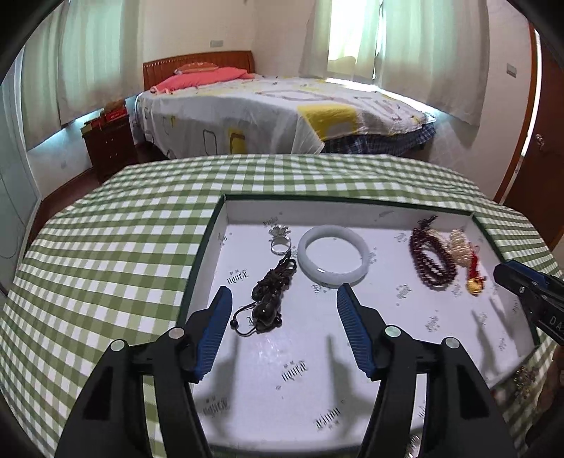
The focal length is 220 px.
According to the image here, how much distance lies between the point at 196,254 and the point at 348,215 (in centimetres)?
15.6

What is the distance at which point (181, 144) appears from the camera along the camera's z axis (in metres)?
0.898

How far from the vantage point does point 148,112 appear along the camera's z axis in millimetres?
1150

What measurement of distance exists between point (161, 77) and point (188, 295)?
2.369 meters

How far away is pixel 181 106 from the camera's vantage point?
30.19 inches

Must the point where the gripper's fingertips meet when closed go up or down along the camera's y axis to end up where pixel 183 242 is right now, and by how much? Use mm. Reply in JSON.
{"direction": "up", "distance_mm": 28}

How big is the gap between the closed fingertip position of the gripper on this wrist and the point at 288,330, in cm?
3.9

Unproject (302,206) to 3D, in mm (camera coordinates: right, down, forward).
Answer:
(17, -30, 218)

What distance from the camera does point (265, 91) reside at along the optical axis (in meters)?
0.663

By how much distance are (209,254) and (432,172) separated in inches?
20.11

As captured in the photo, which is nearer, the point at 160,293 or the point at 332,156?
the point at 160,293

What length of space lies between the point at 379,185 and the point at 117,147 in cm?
201.8

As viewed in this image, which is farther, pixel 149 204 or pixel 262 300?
pixel 149 204

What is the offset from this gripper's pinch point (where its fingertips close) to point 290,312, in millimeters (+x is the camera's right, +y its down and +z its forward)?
(4, 24, 29)

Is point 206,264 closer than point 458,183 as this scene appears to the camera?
Yes

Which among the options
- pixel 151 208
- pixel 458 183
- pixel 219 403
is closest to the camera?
pixel 219 403

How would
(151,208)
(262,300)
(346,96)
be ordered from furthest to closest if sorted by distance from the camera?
1. (346,96)
2. (151,208)
3. (262,300)

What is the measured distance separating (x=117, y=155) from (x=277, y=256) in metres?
2.000

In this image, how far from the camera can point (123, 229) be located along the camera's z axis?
0.721 feet

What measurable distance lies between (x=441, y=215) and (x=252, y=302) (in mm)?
243

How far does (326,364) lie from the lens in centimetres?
13.0

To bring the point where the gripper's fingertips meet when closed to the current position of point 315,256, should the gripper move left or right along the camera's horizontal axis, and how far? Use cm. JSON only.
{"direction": "right", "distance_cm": 2.9}

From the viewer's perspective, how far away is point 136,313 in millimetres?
147

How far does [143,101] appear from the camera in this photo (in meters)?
1.220

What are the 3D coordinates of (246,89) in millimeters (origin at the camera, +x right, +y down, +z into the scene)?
(-156, -599, 727)

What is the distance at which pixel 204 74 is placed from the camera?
144.1 centimetres

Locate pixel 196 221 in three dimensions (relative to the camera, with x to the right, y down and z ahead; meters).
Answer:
(-0.101, -0.017, 0.234)
